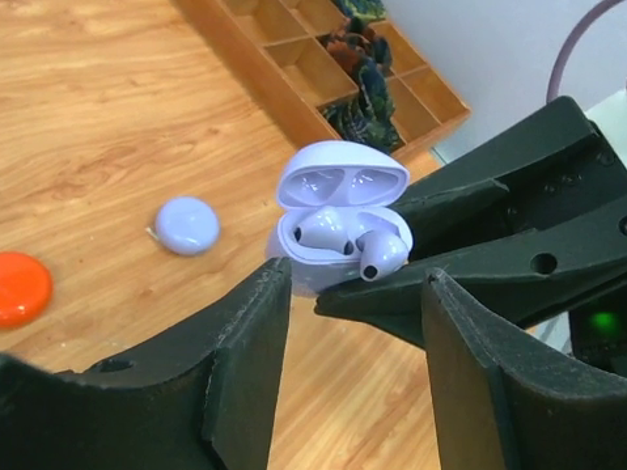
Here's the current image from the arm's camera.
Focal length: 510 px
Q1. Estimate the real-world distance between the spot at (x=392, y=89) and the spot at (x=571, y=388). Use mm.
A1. 598 mm.

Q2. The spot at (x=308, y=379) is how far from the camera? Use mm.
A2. 411 mm.

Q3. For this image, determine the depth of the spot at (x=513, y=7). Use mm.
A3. 602 mm.

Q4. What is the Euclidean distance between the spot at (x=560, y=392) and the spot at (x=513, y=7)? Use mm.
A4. 657 mm.

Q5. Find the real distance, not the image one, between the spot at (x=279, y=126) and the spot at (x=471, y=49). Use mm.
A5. 303 mm.

